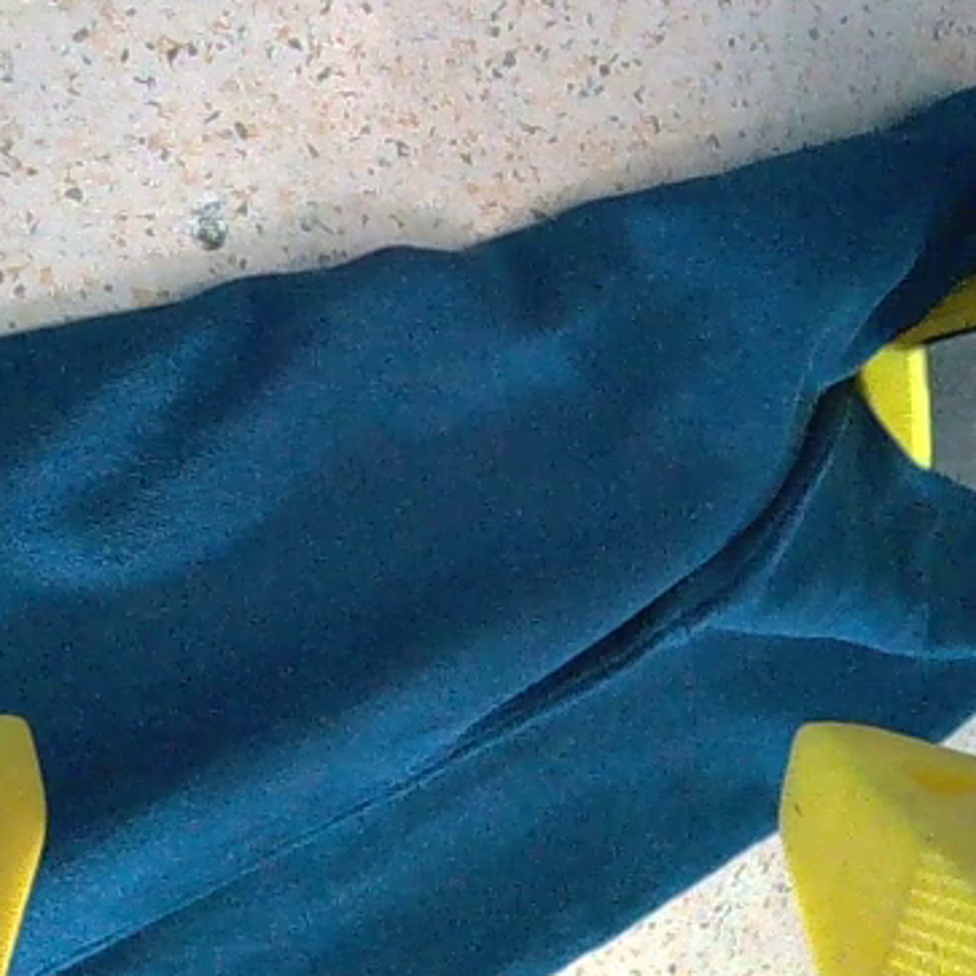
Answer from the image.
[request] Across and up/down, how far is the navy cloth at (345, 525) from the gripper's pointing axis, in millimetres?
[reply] 13 mm to the left; 47 mm down
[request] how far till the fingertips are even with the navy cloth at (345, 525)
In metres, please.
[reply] 0.109 m
